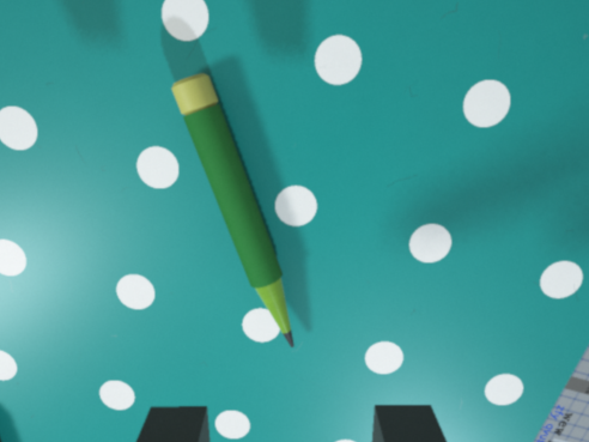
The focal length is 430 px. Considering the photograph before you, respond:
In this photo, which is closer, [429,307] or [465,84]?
[465,84]

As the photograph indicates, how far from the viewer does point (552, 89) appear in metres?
0.121

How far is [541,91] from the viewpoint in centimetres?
12.2

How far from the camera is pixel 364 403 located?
6.12 inches

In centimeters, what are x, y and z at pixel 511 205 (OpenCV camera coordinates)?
(6.6, -0.5, 13.2)

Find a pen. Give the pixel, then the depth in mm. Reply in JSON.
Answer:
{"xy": [232, 193], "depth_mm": 123}

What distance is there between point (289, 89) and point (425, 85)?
3.9cm

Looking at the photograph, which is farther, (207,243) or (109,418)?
(109,418)

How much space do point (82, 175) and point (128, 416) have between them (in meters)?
0.092

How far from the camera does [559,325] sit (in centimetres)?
14.3

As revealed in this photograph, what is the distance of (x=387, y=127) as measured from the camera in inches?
4.96

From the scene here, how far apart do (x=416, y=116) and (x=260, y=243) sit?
0.059 metres

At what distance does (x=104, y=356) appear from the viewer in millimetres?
154

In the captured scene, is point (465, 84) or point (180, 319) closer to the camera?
point (465, 84)

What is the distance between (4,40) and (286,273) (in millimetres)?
108

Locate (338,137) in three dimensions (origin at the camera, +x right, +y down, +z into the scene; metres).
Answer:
(0.013, -0.025, 0.127)

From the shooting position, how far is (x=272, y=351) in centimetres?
15.0

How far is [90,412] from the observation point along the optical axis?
0.530ft
